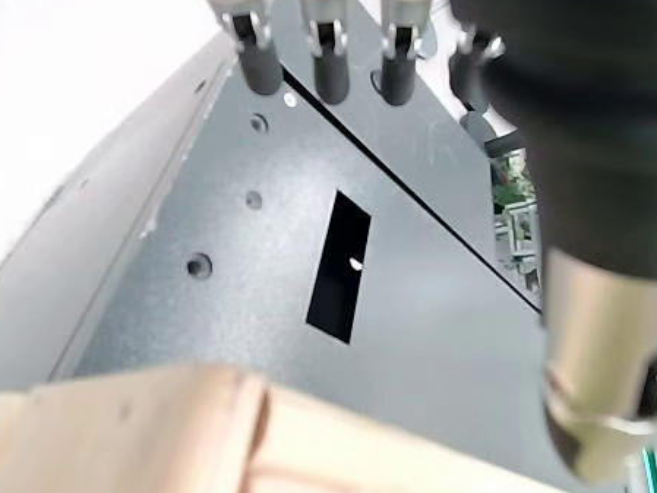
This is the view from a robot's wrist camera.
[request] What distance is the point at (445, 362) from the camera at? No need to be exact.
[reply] 33 centimetres.
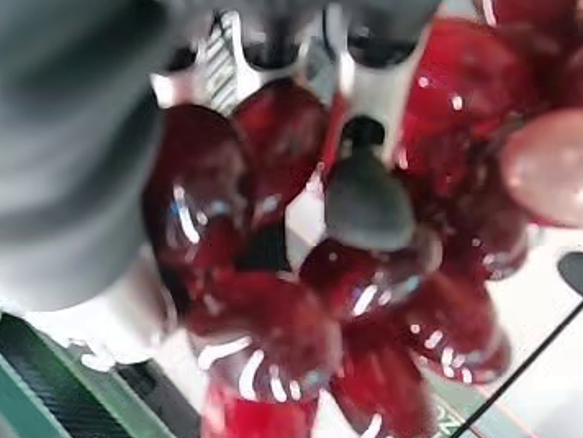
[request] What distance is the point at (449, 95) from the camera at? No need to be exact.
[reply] 17 centimetres.
